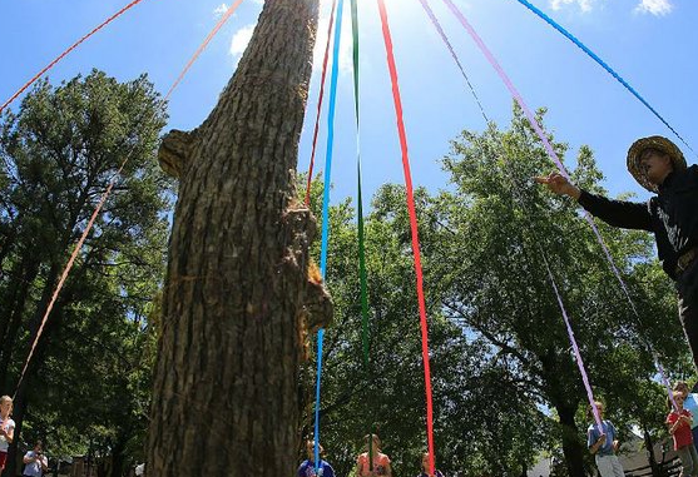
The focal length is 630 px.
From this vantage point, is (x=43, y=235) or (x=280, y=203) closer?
(x=280, y=203)

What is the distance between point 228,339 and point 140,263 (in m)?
22.0

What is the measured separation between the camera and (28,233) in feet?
65.6

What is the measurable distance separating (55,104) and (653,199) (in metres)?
22.7

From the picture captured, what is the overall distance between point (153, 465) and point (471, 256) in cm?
2019

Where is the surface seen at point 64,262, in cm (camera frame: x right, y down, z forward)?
(-913, 78, 2031)

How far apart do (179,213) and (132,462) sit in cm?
3719

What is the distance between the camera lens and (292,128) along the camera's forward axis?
104 inches

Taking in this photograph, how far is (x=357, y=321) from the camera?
24.5 meters

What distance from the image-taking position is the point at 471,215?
22095 mm

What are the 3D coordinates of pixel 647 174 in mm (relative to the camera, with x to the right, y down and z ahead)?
(2074, -442, 4336)

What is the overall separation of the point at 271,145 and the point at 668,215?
2.89 metres

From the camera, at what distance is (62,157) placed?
73.4 feet

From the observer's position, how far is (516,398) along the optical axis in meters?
20.9

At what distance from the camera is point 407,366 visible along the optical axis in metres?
20.8

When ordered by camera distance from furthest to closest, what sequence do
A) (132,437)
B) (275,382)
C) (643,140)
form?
(132,437) → (643,140) → (275,382)

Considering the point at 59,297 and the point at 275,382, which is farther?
the point at 59,297

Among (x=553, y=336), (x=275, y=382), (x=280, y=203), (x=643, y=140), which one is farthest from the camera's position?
(x=553, y=336)

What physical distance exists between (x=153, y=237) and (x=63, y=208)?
10.2 feet

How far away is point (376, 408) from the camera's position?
20180mm

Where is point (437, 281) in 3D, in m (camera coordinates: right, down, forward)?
(3.15, 1.52, 22.05)

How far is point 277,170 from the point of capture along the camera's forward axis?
2.41 meters
